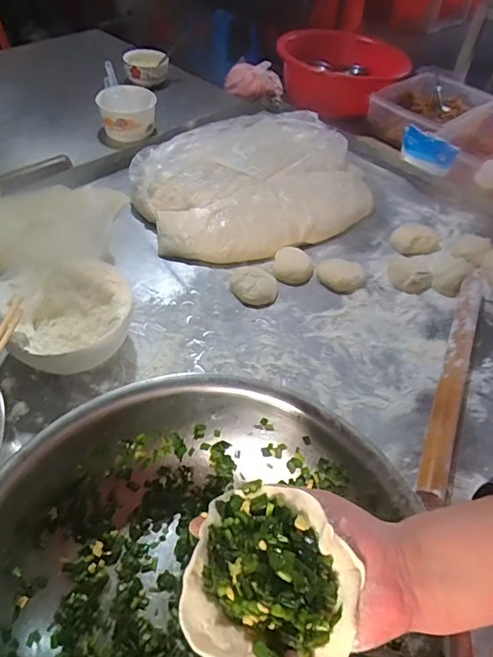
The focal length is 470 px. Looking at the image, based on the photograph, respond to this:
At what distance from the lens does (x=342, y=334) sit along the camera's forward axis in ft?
2.16

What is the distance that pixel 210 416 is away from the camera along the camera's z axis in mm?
491

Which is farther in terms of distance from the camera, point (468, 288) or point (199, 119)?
point (199, 119)

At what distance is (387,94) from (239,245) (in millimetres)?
689

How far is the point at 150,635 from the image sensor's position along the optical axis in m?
0.42

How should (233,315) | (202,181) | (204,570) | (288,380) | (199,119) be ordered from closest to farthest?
(204,570)
(288,380)
(233,315)
(202,181)
(199,119)

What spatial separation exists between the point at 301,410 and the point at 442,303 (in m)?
0.37

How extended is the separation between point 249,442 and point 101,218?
0.40m

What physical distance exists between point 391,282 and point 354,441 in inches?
14.29

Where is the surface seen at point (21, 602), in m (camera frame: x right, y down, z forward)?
(-0.191, 0.232, 0.402)

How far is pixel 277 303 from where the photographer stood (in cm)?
68.4

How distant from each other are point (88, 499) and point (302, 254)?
0.47 meters

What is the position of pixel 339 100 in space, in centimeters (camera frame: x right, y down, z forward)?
(22.9, -56.6, 114.0)

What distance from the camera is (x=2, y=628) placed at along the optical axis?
1.257 ft

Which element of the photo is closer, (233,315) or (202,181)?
(233,315)

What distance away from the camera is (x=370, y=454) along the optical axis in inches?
17.11

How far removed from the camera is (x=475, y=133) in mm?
1041

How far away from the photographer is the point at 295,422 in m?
0.47

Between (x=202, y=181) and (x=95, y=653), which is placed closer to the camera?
(x=95, y=653)

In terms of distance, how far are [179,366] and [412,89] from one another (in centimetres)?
99.2

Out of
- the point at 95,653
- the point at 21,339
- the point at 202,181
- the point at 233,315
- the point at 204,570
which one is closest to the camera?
the point at 204,570

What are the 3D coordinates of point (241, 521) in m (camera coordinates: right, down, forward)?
(-0.003, 0.126, 0.307)

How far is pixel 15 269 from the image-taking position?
0.66 metres
